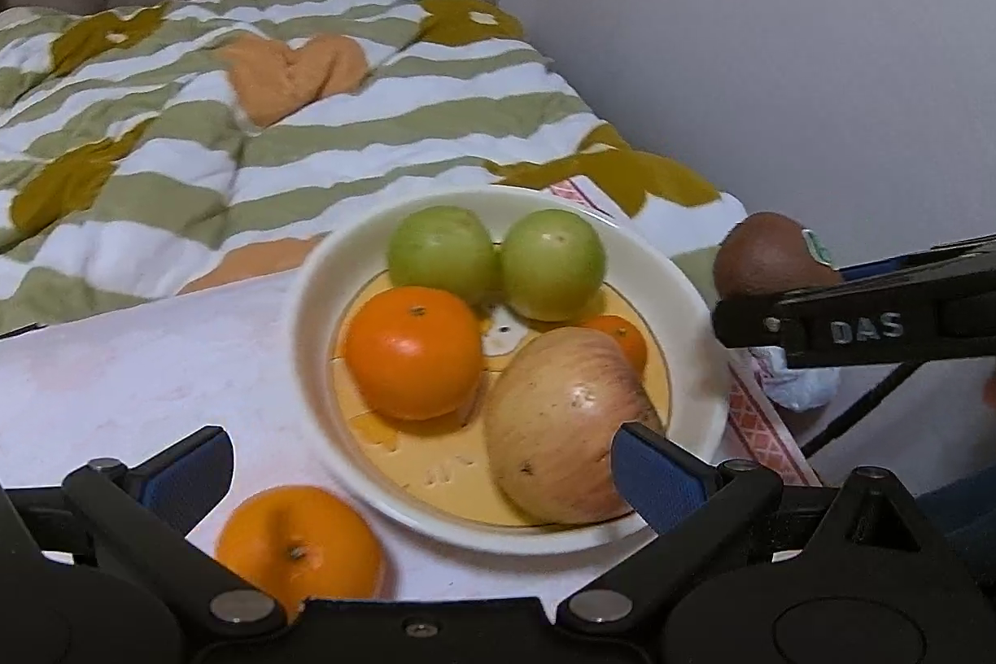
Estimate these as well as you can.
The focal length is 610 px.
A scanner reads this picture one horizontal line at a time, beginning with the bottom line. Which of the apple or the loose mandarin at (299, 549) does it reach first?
the loose mandarin

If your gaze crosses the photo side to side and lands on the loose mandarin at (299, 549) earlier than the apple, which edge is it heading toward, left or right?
right

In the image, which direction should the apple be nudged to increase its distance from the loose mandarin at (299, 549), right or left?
right

